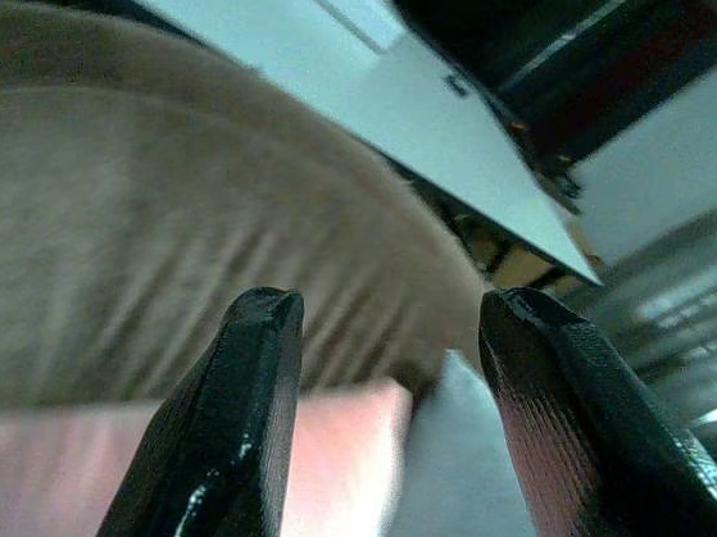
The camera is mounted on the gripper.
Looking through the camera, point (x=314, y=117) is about 50.6 cm away.
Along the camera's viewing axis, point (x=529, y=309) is 8.4 cm out.
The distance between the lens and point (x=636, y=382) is 6.6 cm.
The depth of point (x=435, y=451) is 43.9 cm.
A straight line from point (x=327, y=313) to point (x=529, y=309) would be 40.9 cm long.
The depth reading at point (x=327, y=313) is 48.8 cm.
